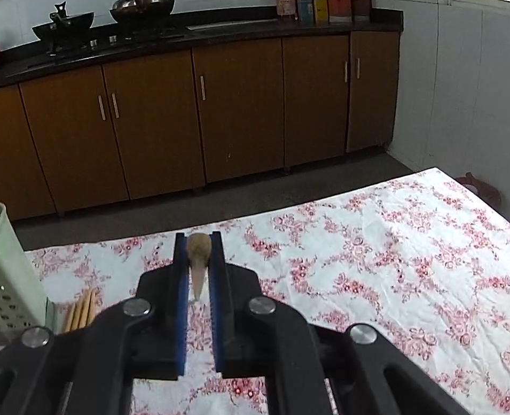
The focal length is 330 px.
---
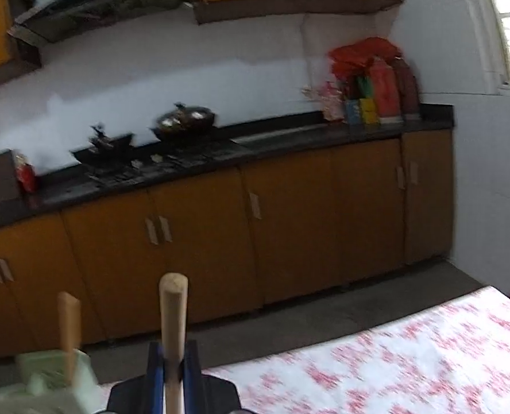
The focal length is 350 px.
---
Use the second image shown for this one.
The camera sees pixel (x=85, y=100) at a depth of 1.7 m.
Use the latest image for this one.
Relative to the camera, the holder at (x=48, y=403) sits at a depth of 0.2 m.
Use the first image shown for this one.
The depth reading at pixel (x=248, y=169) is 1.6 m.
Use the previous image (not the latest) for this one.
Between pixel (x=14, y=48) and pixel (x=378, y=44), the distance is 2.0 m.
